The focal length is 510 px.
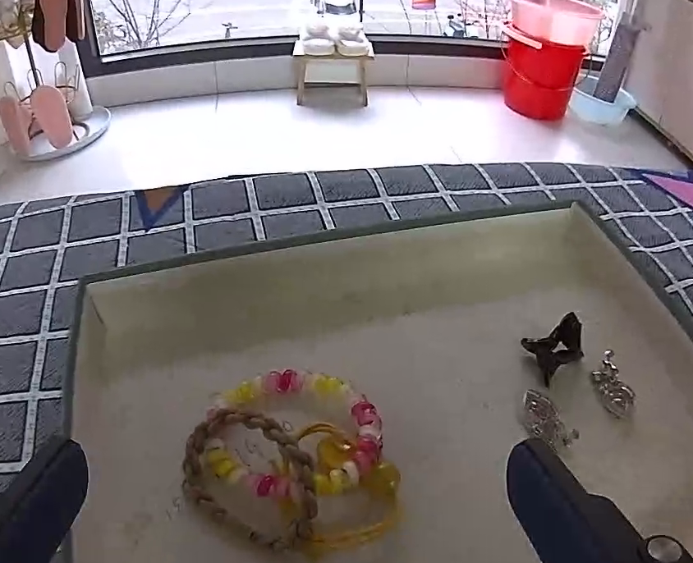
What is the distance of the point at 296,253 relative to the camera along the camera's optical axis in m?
0.250

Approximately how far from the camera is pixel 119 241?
29.5 centimetres

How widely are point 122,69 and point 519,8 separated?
1480 millimetres

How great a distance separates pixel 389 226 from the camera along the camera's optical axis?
0.862 feet

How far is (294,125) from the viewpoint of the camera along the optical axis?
1.604 meters

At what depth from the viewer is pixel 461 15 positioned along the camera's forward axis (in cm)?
179.4

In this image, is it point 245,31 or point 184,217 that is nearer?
point 184,217

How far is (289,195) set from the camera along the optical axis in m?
0.330

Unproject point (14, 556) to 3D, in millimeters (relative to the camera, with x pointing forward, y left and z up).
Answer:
(62, 55, -47)

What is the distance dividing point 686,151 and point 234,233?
6.436 ft

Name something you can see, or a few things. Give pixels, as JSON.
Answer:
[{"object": "bracelets", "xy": [296, 461]}]

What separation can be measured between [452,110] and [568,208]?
62.85 inches

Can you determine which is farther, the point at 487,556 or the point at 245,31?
the point at 245,31

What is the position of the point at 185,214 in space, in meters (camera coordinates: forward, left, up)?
(0.314, 0.103, 0.044)

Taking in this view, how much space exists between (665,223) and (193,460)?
37.4 cm

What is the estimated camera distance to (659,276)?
0.970 feet

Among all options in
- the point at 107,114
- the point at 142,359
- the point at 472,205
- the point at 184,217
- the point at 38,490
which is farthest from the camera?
the point at 107,114

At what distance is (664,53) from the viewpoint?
5.171ft
